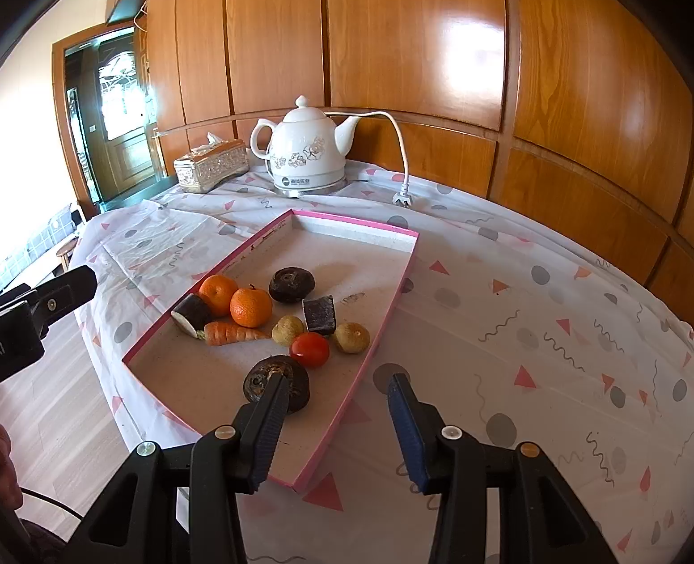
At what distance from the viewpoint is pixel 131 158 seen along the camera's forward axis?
2.907m

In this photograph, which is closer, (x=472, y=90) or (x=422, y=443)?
(x=422, y=443)

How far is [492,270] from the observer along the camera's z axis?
0.332 m

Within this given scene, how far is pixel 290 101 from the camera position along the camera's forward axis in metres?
0.578

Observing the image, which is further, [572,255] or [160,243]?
[160,243]

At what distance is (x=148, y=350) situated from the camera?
0.656 feet

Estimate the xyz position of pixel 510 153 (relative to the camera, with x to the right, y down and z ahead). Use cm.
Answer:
(28.6, -23.2, 38.4)

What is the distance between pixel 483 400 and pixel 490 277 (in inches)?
7.10

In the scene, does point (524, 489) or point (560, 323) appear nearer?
point (524, 489)

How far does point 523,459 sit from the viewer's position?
0.056 meters

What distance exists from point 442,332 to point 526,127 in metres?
0.388

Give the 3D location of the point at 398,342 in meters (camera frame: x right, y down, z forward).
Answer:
(0.046, 0.053, 0.238)

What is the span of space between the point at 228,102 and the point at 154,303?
739mm

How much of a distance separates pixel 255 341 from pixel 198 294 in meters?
0.075

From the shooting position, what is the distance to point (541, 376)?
20.7 cm

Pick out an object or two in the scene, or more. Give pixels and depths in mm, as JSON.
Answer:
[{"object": "red tomato", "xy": [309, 350], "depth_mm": 200}, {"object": "pink-rimmed tray", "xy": [357, 222], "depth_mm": 353}, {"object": "carrot", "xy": [232, 333], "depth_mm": 222}, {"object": "white electric kettle", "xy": [306, 151], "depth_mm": 450}, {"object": "patterned tablecloth", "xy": [545, 330], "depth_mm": 254}, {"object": "patterned tissue box", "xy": [212, 164], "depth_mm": 569}]

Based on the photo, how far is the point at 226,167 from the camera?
1.995 ft

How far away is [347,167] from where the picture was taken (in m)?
0.565
